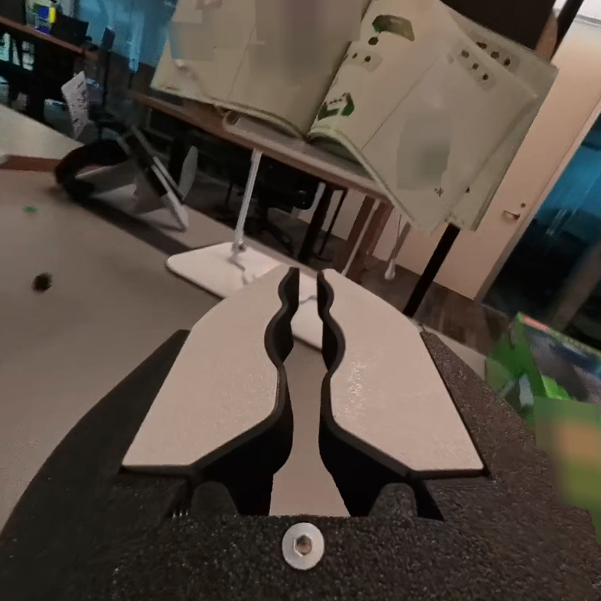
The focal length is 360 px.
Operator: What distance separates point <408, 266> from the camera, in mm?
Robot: 3791 mm
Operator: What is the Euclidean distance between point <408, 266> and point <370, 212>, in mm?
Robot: 1652 mm
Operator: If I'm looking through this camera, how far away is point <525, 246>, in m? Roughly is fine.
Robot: 3.32 m
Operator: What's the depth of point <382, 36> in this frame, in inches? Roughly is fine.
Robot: 12 in
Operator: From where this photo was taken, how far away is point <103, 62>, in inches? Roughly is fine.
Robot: 122 in
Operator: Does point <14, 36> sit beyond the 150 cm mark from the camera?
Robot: yes
